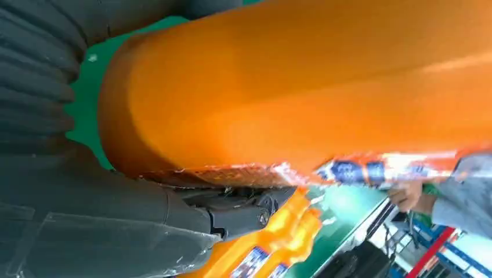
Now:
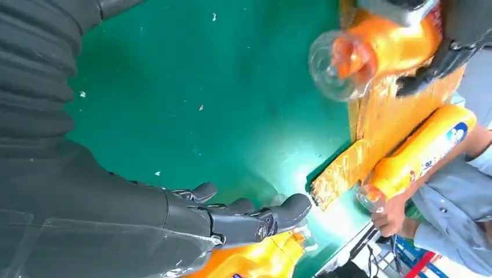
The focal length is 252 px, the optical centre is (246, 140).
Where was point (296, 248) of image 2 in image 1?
[314, 221]
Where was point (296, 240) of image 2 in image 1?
[313, 214]
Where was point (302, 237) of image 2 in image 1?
[318, 211]
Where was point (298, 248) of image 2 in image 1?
[316, 221]
